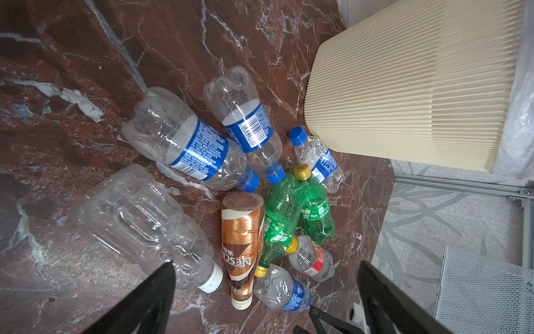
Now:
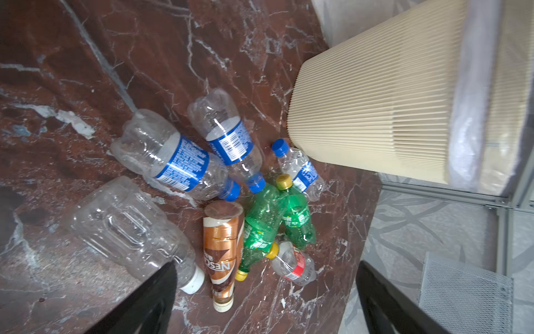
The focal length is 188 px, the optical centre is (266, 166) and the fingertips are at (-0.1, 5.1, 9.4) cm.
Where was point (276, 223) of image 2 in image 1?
[296, 214]
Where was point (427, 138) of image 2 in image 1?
[475, 119]
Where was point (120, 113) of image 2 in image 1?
[130, 94]
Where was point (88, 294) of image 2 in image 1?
[101, 293]
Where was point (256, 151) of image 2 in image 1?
[276, 138]
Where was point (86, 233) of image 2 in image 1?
[95, 228]
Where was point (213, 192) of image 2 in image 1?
[232, 182]
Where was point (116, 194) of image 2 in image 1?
[128, 184]
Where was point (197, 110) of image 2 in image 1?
[214, 91]
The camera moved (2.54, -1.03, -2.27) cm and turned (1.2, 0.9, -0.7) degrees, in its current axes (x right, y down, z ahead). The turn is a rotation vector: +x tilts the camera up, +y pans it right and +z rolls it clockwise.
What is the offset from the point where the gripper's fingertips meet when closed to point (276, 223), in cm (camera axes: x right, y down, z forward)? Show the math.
In image 1: (296, 214)
Lens distortion: small
Without the rotation = (296, 214) rotated by (-1.2, -0.9, 0.7) degrees = (293, 218)
Shift in x = 293 - 276 = 17 px
Pixels from centre = 293 - 266 = 27 px
Depth = (focal length × move right - pixels from centre × move ahead) / shift = (188 × 2.54 - 27 × (-2.27)) / 17 = (477.52 - (-61.29)) / 17 = 538.81 / 17 = 31.7 cm
Right of the camera ≈ 1.7 cm
Down from the camera ≈ 9.0 cm
Offset = (right, down, depth) - fingertips = (1.7, 9.0, 31.7) - (-0.1, 5.1, 9.4) = (1.8, 3.9, 22.3) cm
Would the fingertips close on that exact spot? no
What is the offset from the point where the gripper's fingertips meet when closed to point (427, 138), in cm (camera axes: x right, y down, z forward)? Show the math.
In image 1: (475, 119)
Lens distortion: small
Without the rotation = (475, 119) rotated by (-1.2, -0.9, 0.7) degrees = (468, 126)
Shift in x = 468 - 427 = 41 px
Pixels from centre = 468 - 266 = 202 px
Depth = (focal length × move right - pixels from centre × move ahead) / shift = (188 × 2.54 - 202 × (-2.27)) / 41 = (477.52 - (-458.54)) / 41 = 936.06 / 41 = 22.8 cm
Right of the camera ≈ 19.7 cm
Down from the camera ≈ -3.2 cm
Offset = (right, down, depth) - fingertips = (19.7, -3.2, 22.8) - (-0.1, 5.1, 9.4) = (19.8, -8.3, 13.4) cm
Would the fingertips close on that exact spot? no
